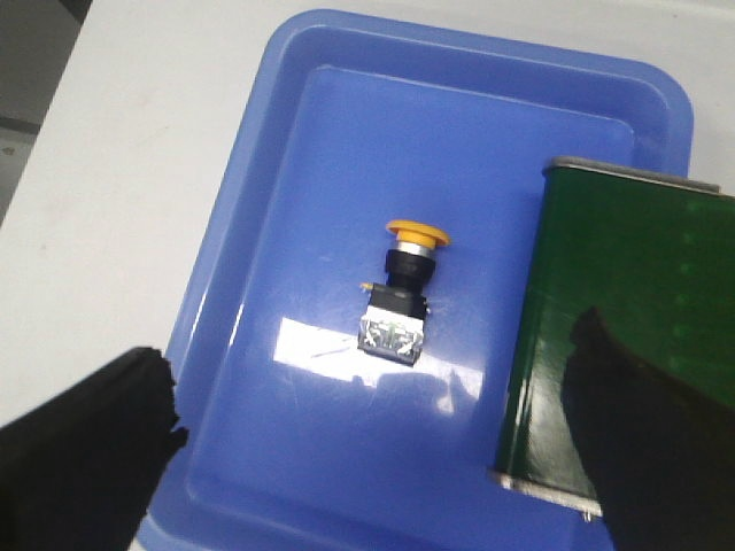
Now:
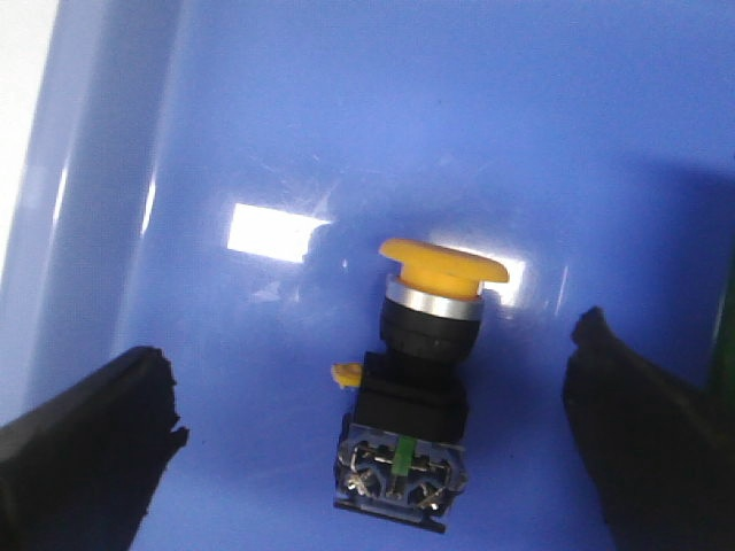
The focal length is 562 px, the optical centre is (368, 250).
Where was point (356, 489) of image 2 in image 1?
[368, 341]
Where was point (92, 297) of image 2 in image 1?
[238, 251]
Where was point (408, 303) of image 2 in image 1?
[399, 248]
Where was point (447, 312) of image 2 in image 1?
[419, 252]
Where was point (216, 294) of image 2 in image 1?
[300, 257]
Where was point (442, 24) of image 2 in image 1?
[427, 126]
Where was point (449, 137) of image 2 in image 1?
[429, 181]
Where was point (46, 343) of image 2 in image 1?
[217, 267]
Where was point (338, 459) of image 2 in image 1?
[360, 327]
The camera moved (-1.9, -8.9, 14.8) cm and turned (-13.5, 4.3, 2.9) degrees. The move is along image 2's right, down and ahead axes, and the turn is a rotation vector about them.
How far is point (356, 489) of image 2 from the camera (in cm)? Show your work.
Same point in image 1: (368, 341)
Lens distortion: small
Without the rotation = (368, 341) rotated by (13.5, -4.3, -2.9) degrees = (327, 209)
Parallax in y = 209 - 489 = -280 px
Pixels from centre = 209 - 250 = -41 px
Depth = (focal length * move down - pixels from centre * move ahead) / parallax = (562 * (-8.9) - (-41) * 14.8) / (-280) = (-5001.8 - (-606.8)) / (-280) = -4395 / (-280) = 15.7 cm
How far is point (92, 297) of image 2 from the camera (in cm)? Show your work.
Same point in image 1: (238, 251)
Lens distortion: small
Without the rotation = (238, 251) rotated by (13.5, -4.3, -2.9) degrees = (185, 123)
Parallax in y = 123 - 297 = -174 px
Pixels from centre = 123 - 250 = -127 px
Depth = (focal length * move down - pixels from centre * move ahead) / parallax = (562 * (-8.9) - (-127) * 14.8) / (-174) = (-5001.8 - (-1879.6)) / (-174) = -3122.2 / (-174) = 17.9 cm
